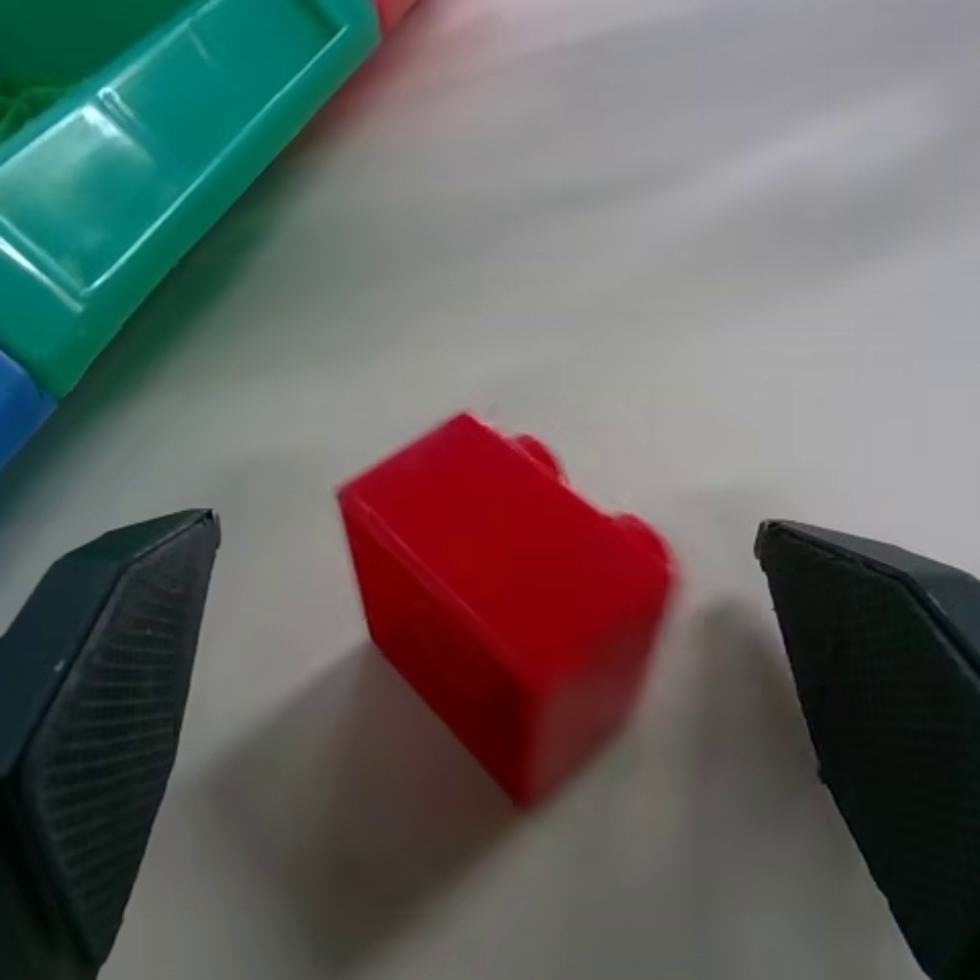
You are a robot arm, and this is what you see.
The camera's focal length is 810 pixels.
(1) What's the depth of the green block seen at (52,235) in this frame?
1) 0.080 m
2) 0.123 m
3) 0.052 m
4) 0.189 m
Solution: 2
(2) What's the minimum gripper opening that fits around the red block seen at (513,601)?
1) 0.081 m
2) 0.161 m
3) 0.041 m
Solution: 3
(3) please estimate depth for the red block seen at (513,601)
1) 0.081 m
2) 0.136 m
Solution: 1
